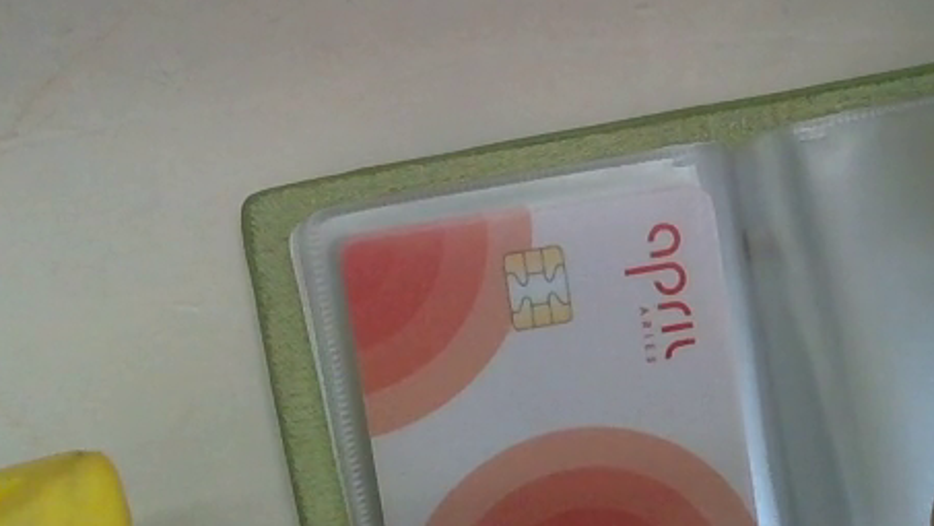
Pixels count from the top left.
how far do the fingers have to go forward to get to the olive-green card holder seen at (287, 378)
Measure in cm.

2.9 centimeters

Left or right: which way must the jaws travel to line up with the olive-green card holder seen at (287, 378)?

left

